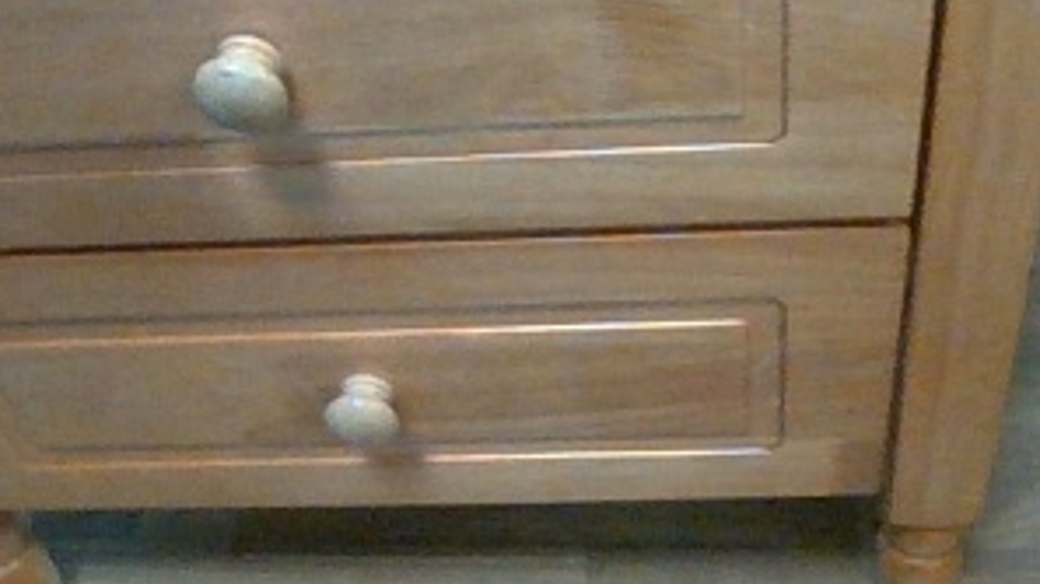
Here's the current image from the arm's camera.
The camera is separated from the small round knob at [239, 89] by 37.2 centimetres.
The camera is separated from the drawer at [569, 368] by 48.5 centimetres.
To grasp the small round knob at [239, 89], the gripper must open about 2.4 centimetres.
